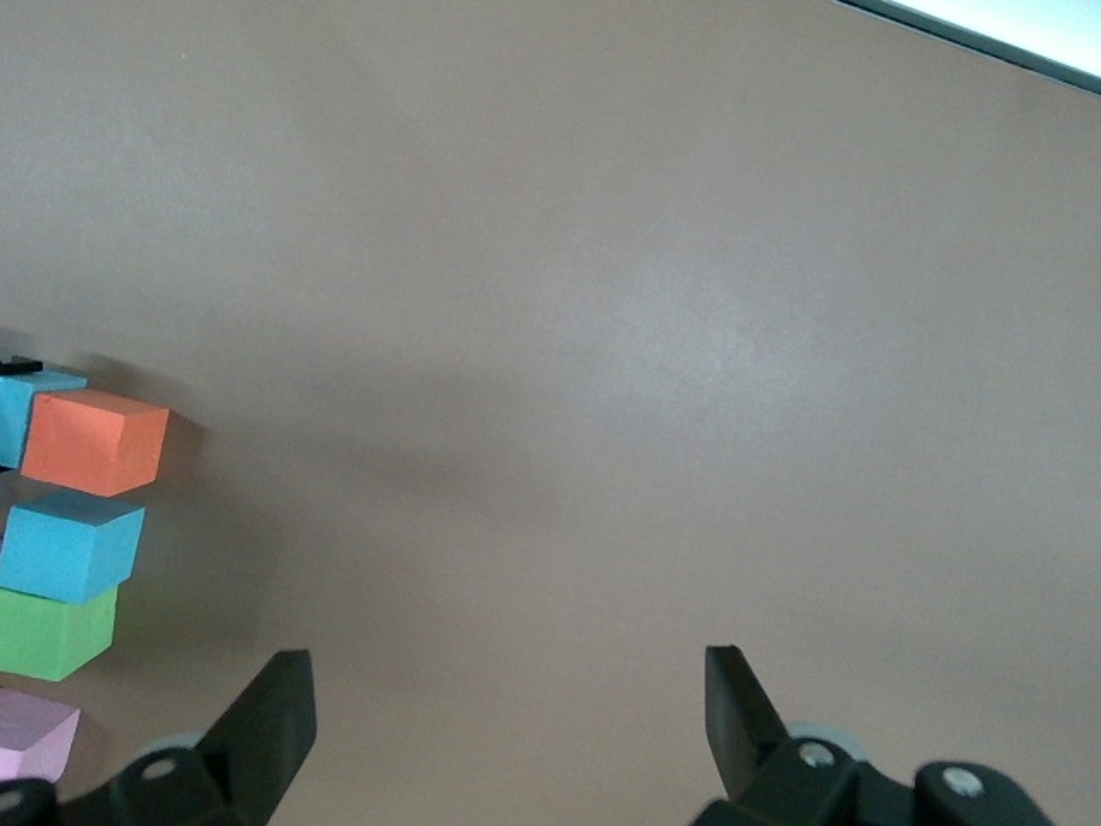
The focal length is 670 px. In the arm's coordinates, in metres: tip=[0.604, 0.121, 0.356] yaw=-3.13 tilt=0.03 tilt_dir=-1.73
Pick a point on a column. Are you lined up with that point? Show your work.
Column: pixel (102, 441)
Going straight down, the gripper lands at: (533, 453)
Gap right in the image ≈ -0.295 m
Gap up in the image ≈ 0.020 m
Image right, in the arm's axes = (cos(yaw), sin(yaw)) = (cos(-3.13), sin(-3.13)) = (-1.000, -0.012)
Image up, in the arm's axes = (-sin(yaw), cos(yaw)) = (0.012, -1.000)
Move = gap right × image right + gap up × image up = -0.295 × (-1.000, -0.012) + 0.020 × (0.012, -1.000) = (0.295, -0.016) m
Goal = tip + move = (0.604, 0.121) + (0.295, -0.016) = (0.899, 0.105) m
Distance to move = √(0.295² + (-0.016)²) = 0.295 m
Lined up (within 0.02 m)? 0.295 ≥ 0.02, so no
